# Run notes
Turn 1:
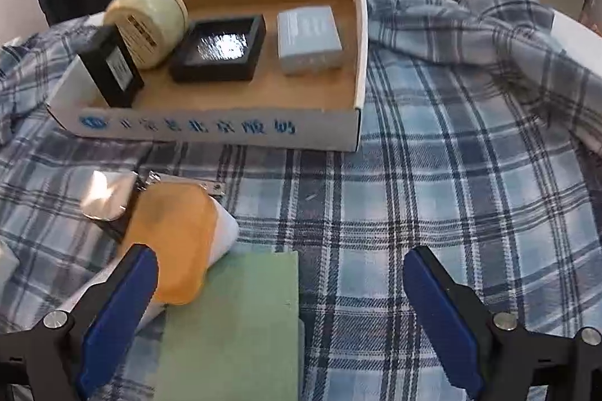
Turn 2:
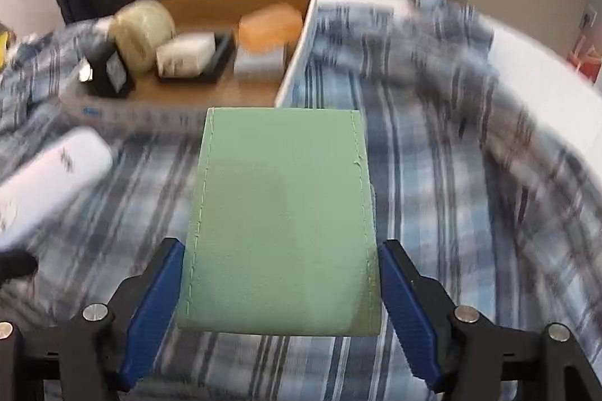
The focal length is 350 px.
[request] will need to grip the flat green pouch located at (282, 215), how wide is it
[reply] About 6.8 cm.
